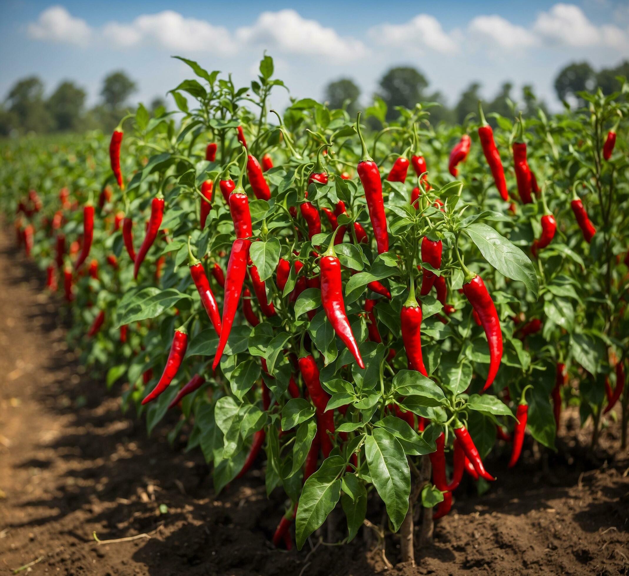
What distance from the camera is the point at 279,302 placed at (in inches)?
99.7

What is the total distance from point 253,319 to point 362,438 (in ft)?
2.55

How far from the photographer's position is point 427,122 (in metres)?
3.01

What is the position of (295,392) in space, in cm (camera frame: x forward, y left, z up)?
(245, 9, -48)

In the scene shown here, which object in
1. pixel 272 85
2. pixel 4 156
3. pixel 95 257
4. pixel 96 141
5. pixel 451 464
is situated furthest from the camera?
pixel 4 156

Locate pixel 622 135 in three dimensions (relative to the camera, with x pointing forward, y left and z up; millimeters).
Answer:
(4527, -2604, 1297)

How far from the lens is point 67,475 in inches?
179

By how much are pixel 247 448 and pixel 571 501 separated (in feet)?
6.14

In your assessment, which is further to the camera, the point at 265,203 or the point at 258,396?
the point at 258,396

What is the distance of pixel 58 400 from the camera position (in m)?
6.16

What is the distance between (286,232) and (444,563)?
6.01 ft

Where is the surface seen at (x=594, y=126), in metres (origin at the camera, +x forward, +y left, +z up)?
(3.40, -1.78, 1.03)

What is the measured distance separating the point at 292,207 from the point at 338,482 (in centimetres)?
120

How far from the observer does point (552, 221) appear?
2.77 meters

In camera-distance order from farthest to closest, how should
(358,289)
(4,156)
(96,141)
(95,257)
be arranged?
(4,156) > (96,141) > (95,257) > (358,289)

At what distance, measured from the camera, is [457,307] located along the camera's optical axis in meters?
2.46

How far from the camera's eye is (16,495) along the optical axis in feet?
13.9

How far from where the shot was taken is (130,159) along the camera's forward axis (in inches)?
216

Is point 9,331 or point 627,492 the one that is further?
point 9,331

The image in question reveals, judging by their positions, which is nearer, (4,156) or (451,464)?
(451,464)

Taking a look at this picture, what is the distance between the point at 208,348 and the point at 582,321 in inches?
87.3

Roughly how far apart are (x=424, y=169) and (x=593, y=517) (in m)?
2.08

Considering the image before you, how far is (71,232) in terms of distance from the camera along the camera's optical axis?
18.1ft
